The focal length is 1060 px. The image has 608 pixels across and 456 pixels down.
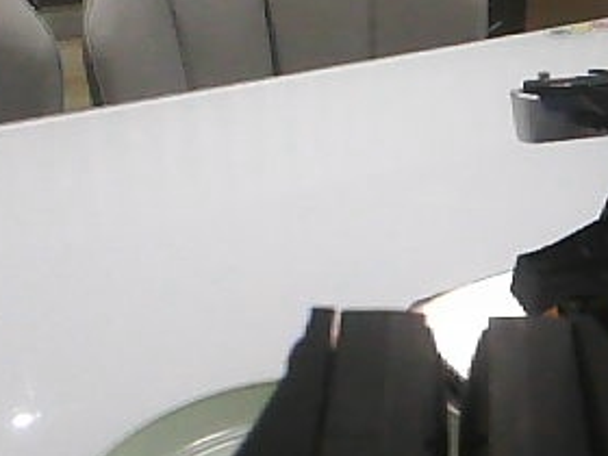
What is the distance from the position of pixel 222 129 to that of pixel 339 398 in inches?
31.27

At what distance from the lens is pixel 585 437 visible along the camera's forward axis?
0.098m

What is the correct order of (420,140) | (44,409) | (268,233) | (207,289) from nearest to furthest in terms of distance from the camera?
(44,409) → (207,289) → (268,233) → (420,140)

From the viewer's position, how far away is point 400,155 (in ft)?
2.728

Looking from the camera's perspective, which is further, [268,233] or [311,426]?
[268,233]

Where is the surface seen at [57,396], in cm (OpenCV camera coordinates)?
(-12.4, 8.5, 58.2)

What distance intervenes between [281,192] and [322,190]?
0.030 meters

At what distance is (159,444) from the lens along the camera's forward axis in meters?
0.509

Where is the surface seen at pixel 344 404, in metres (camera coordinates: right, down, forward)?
(0.004, 0.016, 0.100)

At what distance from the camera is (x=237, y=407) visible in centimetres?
53.0

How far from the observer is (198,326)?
0.633m

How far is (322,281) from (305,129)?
241 mm

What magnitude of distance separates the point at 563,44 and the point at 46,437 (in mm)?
706

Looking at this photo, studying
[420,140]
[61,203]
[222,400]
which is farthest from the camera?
[420,140]

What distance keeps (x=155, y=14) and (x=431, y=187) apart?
1.705ft

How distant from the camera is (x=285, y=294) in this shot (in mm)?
660

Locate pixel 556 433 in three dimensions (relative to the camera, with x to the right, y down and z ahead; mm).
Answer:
(24, 19, 99)

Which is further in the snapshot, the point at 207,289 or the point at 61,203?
the point at 61,203

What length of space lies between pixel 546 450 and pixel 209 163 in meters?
0.741

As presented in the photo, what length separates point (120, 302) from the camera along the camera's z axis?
2.167ft

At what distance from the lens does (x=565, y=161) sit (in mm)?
815

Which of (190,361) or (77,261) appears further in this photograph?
(77,261)

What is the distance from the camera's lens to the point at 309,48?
130.2 cm
